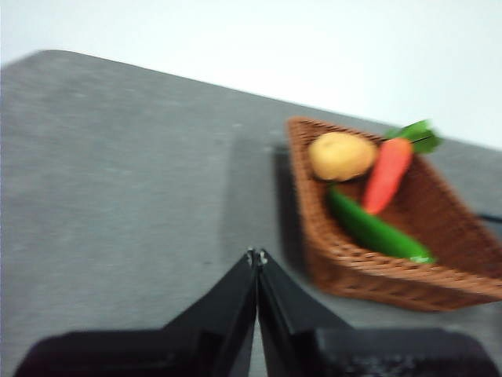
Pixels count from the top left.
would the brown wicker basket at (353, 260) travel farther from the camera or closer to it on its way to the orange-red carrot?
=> farther
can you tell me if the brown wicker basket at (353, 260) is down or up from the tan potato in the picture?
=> down
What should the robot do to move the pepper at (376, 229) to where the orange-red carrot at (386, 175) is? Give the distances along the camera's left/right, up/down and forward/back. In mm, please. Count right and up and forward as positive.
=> (+41, +55, +86)
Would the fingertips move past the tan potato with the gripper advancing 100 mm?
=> no
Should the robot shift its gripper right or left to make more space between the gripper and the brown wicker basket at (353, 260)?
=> left
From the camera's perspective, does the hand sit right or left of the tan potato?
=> left
